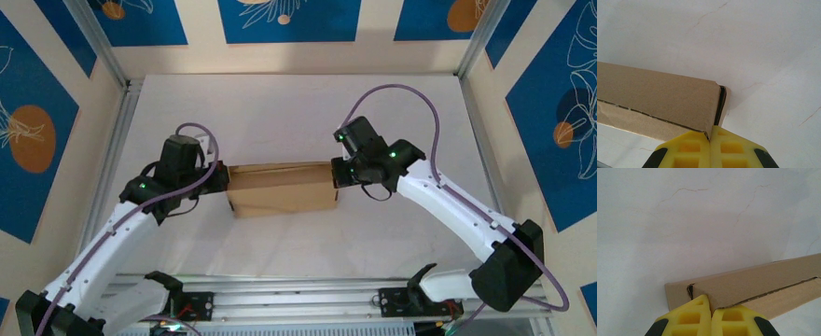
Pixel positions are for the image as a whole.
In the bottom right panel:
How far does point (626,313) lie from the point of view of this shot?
The depth is 219 mm.

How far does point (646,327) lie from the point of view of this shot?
The depth is 226 mm.

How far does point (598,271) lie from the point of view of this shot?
The depth is 215 mm.

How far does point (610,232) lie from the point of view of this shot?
The depth is 233 mm.

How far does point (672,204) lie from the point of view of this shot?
The depth is 288 mm.

